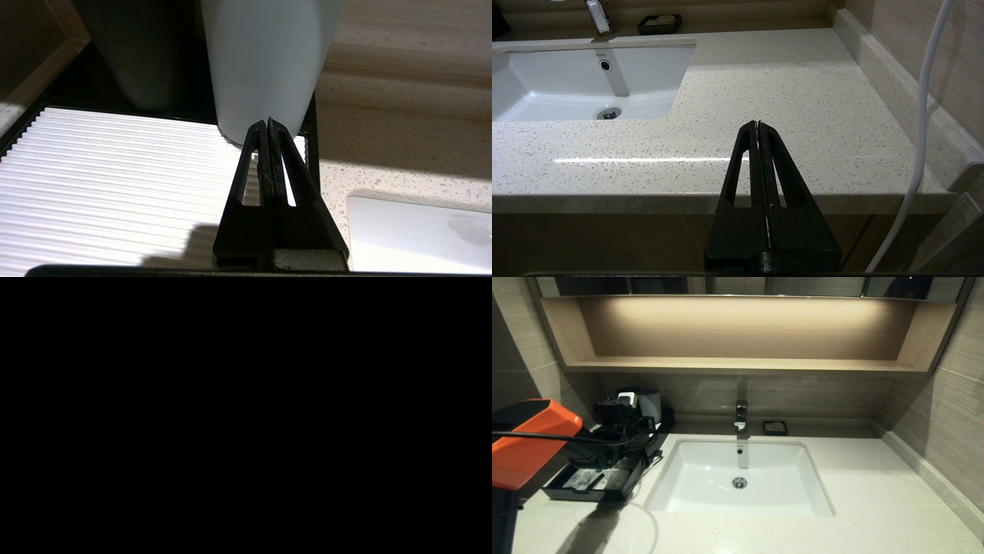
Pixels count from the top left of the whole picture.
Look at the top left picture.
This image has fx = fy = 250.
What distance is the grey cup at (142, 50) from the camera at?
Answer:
about 0.147 meters
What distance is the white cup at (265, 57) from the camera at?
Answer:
about 0.110 meters
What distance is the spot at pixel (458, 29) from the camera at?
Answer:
about 0.215 meters
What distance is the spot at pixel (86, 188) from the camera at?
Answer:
about 0.149 meters
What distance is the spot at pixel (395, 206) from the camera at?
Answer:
about 0.242 meters
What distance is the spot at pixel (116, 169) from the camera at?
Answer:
about 0.157 meters
